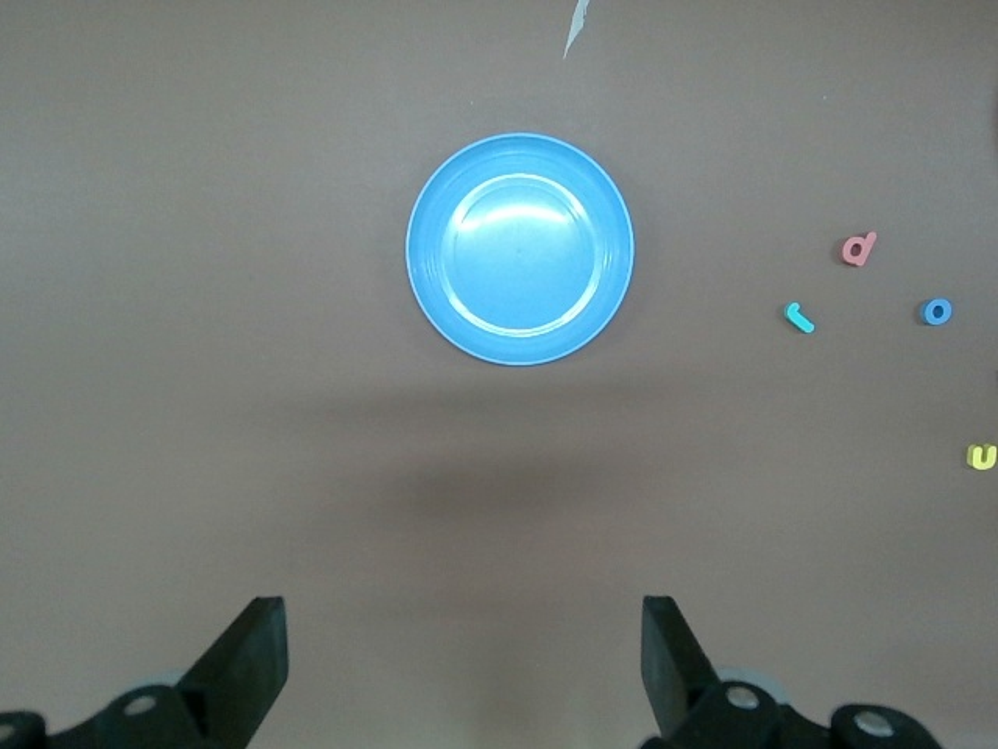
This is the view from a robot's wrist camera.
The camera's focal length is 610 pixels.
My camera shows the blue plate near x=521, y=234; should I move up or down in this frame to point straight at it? Up, in the image.
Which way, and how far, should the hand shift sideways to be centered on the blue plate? 0.025 meters right to line up with the blue plate.
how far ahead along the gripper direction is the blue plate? I'd say 0.388 meters.
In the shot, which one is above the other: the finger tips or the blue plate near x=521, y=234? The blue plate near x=521, y=234 appears above the finger tips in the shot.
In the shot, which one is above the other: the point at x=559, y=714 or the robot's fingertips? The robot's fingertips appear above the point at x=559, y=714 in the shot.
